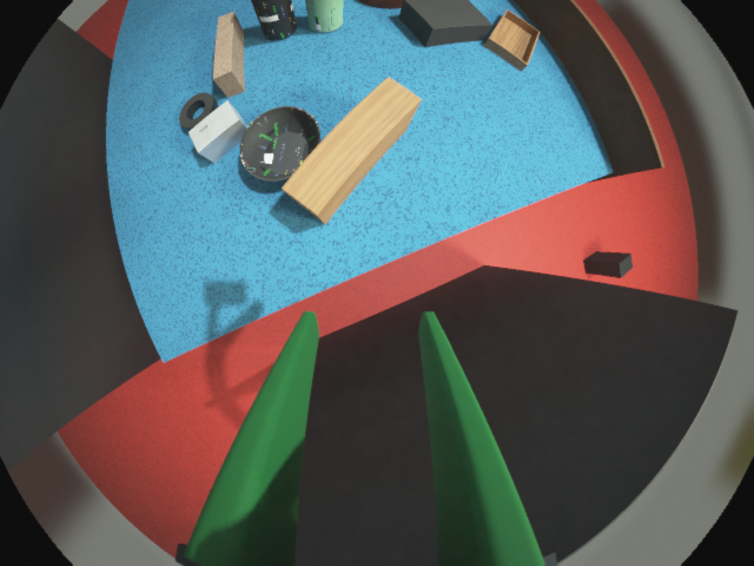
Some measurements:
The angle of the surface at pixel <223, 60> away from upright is 90°.
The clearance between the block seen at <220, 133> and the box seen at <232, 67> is 0.042 metres.
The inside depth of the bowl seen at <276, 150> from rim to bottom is 0.037 metres.
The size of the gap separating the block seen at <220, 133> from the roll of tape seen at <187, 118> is 0.023 metres.
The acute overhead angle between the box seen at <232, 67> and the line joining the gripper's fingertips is 77°.
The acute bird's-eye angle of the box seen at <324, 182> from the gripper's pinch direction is 52°.
